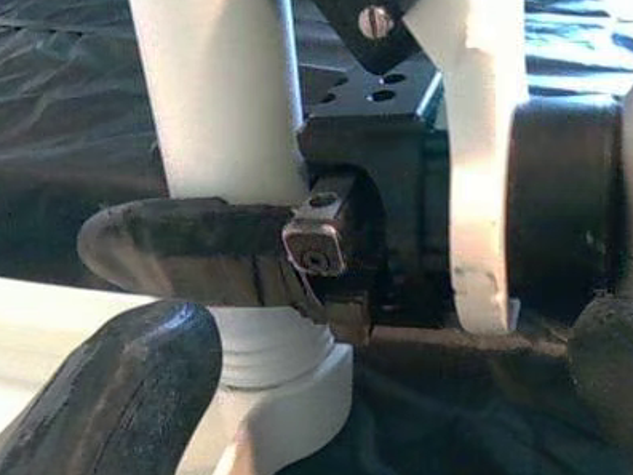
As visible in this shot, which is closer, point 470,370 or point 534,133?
point 534,133

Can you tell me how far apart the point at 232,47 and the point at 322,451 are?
0.121 metres

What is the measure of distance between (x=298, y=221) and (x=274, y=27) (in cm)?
4.5

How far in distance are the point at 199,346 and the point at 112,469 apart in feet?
0.092

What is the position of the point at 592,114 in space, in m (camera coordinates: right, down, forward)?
(0.051, -0.023, 0.119)

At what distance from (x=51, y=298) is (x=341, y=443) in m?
0.104

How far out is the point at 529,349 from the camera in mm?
214

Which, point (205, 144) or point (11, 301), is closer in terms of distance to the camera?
point (205, 144)

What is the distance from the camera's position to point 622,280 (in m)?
0.119

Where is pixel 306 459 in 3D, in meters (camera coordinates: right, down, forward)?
(-0.003, 0.067, 0.193)

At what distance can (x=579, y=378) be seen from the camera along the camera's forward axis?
0.097 meters

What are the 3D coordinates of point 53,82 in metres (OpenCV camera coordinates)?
(-0.180, -0.106, 0.453)

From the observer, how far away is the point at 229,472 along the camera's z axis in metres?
0.162

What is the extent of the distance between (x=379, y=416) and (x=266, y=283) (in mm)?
82

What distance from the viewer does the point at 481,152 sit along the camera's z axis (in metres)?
0.116

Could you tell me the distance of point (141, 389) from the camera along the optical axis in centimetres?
7.5

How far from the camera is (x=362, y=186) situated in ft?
0.442

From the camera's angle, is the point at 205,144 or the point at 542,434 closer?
the point at 205,144

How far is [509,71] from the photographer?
0.394ft

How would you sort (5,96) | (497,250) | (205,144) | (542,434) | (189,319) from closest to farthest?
1. (189,319)
2. (497,250)
3. (205,144)
4. (542,434)
5. (5,96)

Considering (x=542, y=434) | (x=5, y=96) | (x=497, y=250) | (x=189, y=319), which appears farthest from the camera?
(x=5, y=96)

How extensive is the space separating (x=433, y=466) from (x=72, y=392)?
0.458ft

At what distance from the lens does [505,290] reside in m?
0.124
